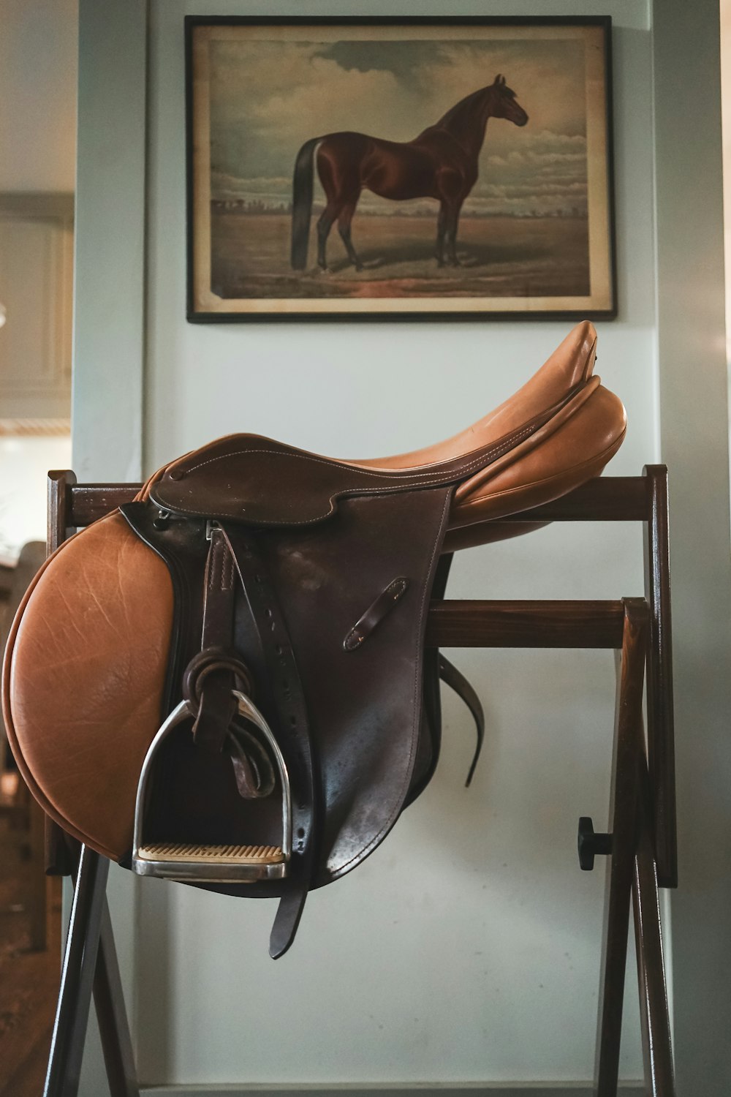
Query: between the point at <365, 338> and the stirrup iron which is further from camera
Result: the point at <365, 338>
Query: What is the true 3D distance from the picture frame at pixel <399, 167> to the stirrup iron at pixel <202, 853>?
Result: about 0.81 m
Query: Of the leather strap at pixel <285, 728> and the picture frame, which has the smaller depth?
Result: the leather strap
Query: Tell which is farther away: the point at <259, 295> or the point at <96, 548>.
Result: the point at <259, 295>
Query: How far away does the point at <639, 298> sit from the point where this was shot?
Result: about 1.31 m
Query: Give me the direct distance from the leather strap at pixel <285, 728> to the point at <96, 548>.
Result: about 0.22 m
